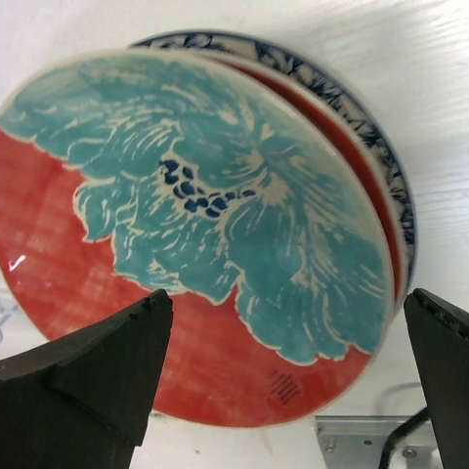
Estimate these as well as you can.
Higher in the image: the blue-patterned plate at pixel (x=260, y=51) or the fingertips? The blue-patterned plate at pixel (x=260, y=51)
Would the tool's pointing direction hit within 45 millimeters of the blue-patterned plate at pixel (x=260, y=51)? No
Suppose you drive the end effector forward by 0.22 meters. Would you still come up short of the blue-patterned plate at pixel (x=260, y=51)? No
